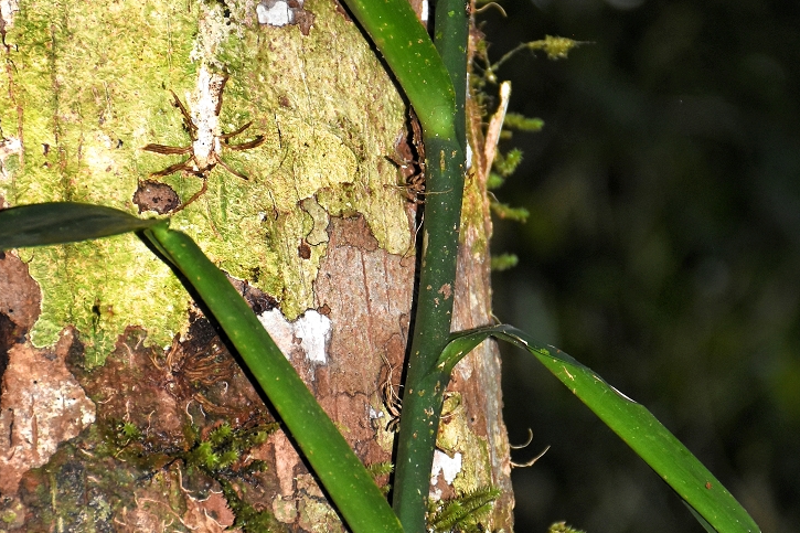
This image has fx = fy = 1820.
Q: What's the z-distance of the small spider on bark at (204, 140) from the camera? Answer in inches. Answer in a sentence.
A: The estimated depth of the small spider on bark at (204, 140) from the camera is 14.2 inches.
Q: If I'm looking through this camera, how far away is point (404, 189)? Answer in inches. Tell me briefly.
A: The depth of point (404, 189) is 15.2 inches.
Q: distance point (404, 189) and the small spider on bark at (204, 140)
Answer in inches. Answer in a sentence.
A: A string stretched from point (404, 189) to the small spider on bark at (204, 140) would measure 1.9 inches.
Q: What's the depth to point (473, 475)? Answer in inches. Tell me briefly.
A: The depth of point (473, 475) is 15.3 inches.
